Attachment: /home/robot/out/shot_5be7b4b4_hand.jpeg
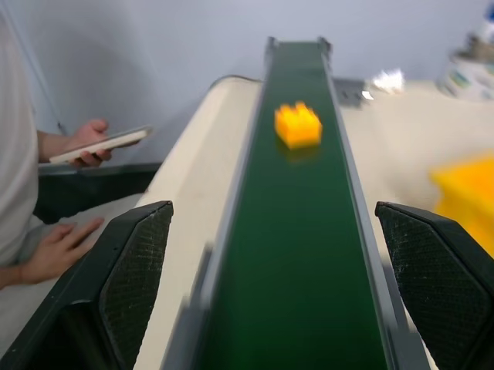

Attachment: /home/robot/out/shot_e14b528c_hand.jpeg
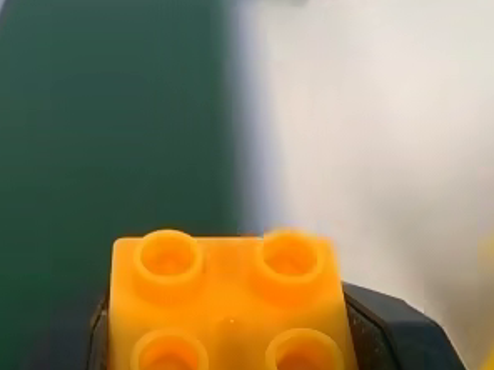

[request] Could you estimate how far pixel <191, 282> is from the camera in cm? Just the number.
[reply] 8.8
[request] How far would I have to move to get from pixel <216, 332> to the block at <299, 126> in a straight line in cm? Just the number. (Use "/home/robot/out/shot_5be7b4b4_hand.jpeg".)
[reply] 17.3
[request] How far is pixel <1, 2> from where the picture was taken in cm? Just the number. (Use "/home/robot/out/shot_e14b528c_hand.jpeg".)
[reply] 21.0
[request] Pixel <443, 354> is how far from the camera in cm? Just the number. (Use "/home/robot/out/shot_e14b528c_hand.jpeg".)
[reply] 7.6
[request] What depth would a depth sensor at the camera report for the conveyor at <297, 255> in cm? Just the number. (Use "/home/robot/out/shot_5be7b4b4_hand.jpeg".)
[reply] 15.8
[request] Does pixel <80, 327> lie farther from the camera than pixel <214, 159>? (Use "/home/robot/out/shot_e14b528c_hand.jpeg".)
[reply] no
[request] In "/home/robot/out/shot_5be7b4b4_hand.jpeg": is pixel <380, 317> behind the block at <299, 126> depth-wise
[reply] no
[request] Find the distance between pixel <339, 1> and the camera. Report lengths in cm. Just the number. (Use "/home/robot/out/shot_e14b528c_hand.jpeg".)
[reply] 42.1
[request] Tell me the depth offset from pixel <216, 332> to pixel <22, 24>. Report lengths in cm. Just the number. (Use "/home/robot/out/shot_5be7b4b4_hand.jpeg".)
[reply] 66.5
